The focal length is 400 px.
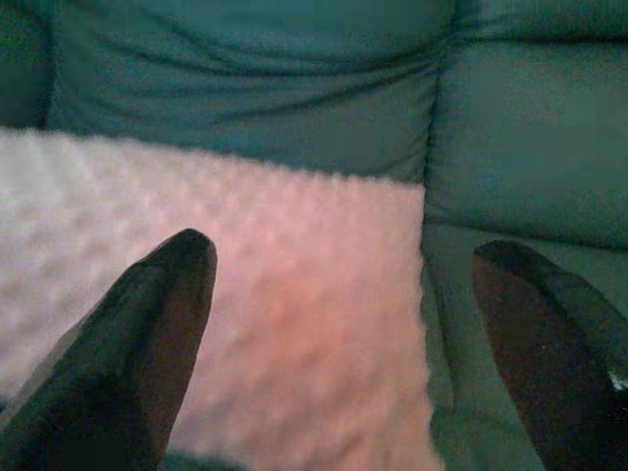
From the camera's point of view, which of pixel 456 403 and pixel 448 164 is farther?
pixel 448 164

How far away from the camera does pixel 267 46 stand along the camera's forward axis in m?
0.404

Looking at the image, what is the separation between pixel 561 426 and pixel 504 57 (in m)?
0.470

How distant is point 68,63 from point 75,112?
0.058m

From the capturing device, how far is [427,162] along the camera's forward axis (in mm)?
471

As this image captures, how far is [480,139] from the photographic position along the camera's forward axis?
450 millimetres

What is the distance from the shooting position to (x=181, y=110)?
0.430 metres

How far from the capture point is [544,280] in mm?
73

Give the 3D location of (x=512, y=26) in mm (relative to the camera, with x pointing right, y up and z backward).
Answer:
(217, 224, -433)

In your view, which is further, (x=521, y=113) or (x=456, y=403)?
(x=521, y=113)

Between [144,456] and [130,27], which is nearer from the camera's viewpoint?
[144,456]

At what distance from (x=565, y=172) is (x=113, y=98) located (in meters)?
0.509

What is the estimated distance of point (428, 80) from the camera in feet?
1.521

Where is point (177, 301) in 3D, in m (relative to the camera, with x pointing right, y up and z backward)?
(-0.025, -0.013, -0.073)

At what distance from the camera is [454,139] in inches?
18.05

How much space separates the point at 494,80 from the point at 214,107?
31.2 centimetres

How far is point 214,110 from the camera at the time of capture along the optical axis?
0.428 meters

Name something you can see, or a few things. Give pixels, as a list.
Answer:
- pillow [244, 295]
